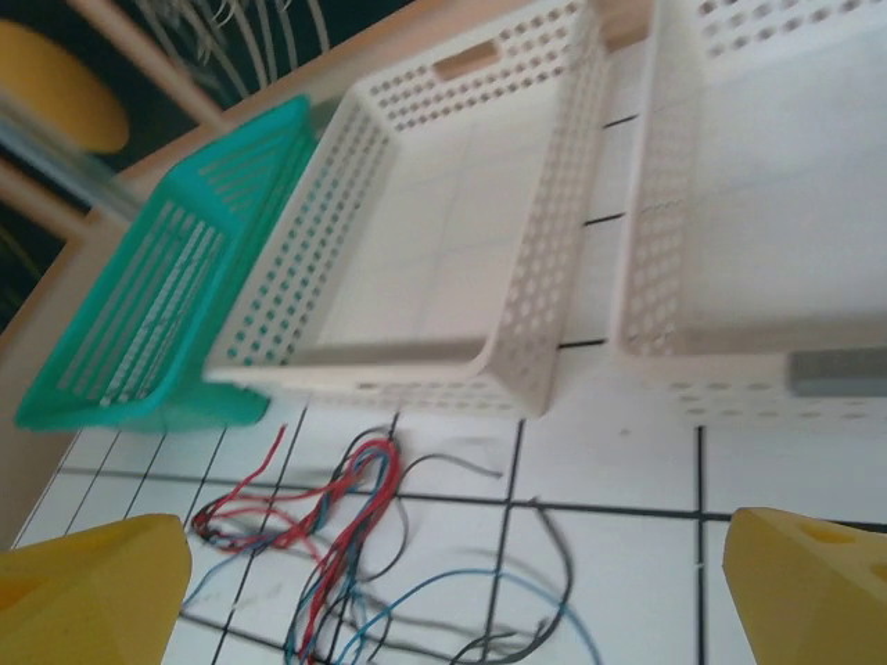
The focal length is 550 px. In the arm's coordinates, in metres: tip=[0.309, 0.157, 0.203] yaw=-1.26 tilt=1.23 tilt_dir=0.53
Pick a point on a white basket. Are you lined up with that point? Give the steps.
White basket: pixel (410, 277)
Spot straight below the gripper: below the image
Gap right in the image ≈ -0.142 m
Gap up in the image ≈ 0.302 m
Image right, in the arm's axes = (cos(yaw), sin(yaw)) = (cos(-1.26), sin(-1.26)) = (0.306, -0.952)
Image up, in the arm's axes = (-sin(yaw), cos(yaw)) = (0.952, 0.306)
Move = gap right × image right + gap up × image up = -0.142 × (0.306, -0.952) + 0.302 × (0.952, 0.306) = (0.244, 0.228) m
Target = tip + move = (0.309, 0.157) + (0.244, 0.228) = (0.553, 0.385) m
Length of the move = √(0.244² + 0.228²) = 0.334 m
Lined up (within 0.02 m)? 0.334 ≥ 0.02, so no
